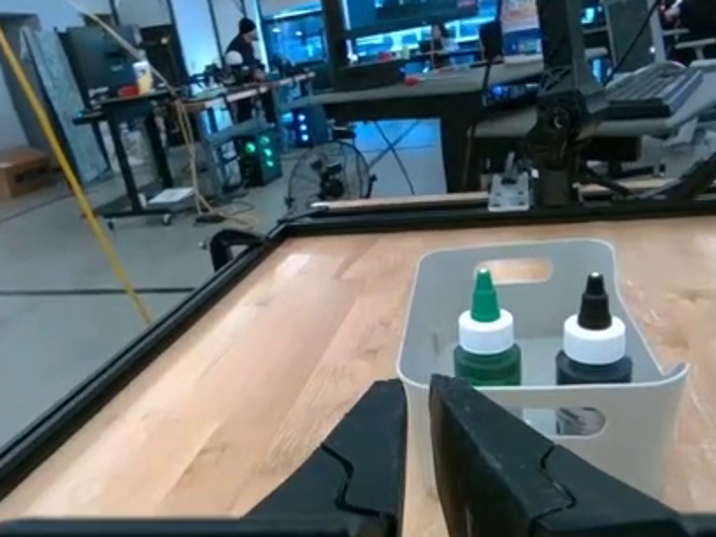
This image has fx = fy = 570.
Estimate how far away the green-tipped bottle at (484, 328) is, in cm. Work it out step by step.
True span ≈ 2.7 cm
Endpoints: (458, 328), (513, 328)
Span in the image = 513 − 458 = 55 px
Distance from the camera = focal length × true span / span in the image = 570 × 2.7 / 55 = 28.0 cm
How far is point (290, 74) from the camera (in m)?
5.023
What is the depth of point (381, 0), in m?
1.270
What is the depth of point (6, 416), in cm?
211.4
